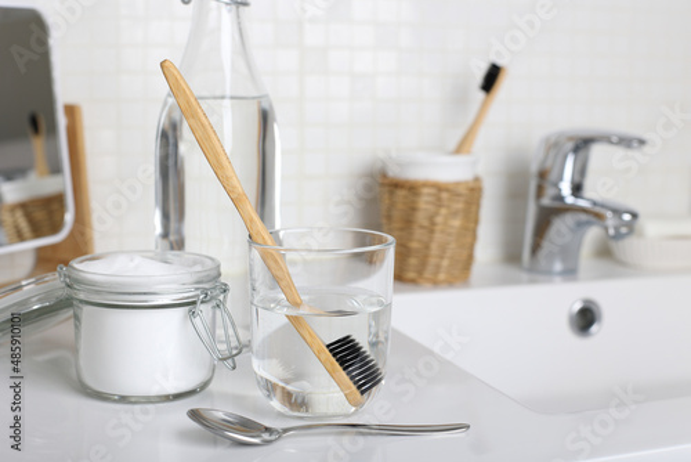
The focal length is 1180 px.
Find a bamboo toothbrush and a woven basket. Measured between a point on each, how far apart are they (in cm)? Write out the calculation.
Bamboo toothbrush: at (332, 353), depth ≈ 55.4 cm
Woven basket: at (431, 227), depth ≈ 88.6 cm
Difference in the image plane ≈ 9.3 cm
Depth difference = 88.6 - 55.4 = 33.2 cm
Straight-line distance = sqrt(difference in the image plane^2 + depth difference^2) = sqrt(9.3^2 + 33.2^2) = 34.5 cm
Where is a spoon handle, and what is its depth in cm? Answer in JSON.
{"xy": [384, 428], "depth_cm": 54.4}
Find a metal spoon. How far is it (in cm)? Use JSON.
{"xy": [272, 433], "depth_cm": 53.4}
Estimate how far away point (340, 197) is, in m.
0.943
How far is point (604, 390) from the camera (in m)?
0.917
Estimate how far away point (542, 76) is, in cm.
100.0
